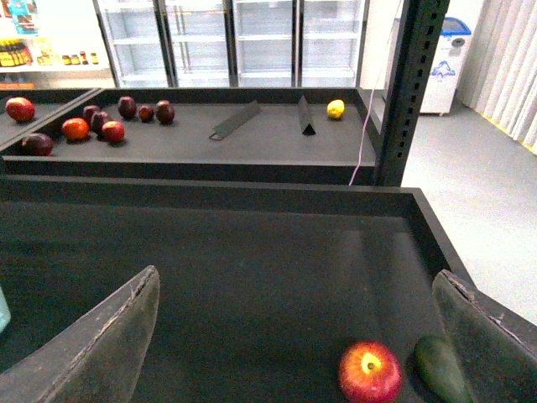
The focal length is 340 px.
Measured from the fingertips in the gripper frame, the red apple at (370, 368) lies 121 mm to the right, 323 mm down and 187 mm forward.
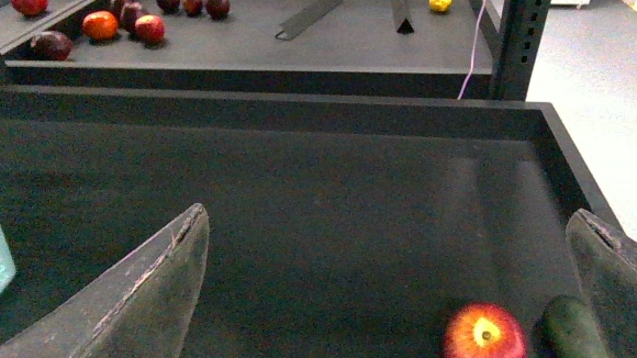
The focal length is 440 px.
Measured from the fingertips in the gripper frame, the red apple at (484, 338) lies 121 mm to the right, 323 mm down and 187 mm forward.
